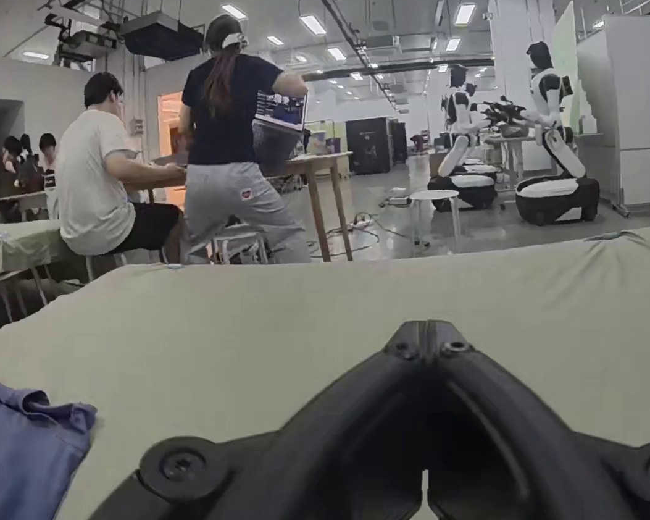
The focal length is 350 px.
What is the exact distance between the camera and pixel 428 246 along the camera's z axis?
8.105ft

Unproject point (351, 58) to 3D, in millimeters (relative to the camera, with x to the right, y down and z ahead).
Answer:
(440, -4691, 7330)

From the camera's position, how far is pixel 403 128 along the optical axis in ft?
23.270

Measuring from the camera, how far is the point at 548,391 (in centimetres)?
35.1

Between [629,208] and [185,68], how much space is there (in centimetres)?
771.6

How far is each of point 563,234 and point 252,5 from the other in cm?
807.2

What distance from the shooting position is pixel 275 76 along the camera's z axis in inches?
52.72

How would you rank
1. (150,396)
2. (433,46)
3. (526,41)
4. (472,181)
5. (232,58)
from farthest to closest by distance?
(433,46)
(526,41)
(472,181)
(232,58)
(150,396)

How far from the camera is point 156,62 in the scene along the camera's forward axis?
639.9cm

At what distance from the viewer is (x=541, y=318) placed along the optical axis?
50.2 cm

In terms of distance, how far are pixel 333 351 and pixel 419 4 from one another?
29.599 ft

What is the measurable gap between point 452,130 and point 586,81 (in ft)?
4.963

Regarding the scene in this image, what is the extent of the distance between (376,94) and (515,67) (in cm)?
345.8

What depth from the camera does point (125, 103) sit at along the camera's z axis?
6228mm

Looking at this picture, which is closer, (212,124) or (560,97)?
(212,124)

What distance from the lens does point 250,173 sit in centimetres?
141.4

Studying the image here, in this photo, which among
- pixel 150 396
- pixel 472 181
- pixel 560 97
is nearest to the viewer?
pixel 150 396

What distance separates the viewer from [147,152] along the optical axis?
696.2cm

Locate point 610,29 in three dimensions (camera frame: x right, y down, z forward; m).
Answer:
(2.229, -1.781, 1.690)

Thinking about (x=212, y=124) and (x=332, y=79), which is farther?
(x=332, y=79)

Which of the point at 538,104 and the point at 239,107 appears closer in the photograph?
the point at 239,107

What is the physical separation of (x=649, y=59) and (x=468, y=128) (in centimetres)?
187.8

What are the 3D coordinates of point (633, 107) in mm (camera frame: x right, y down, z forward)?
(2451, -1133, 1853)
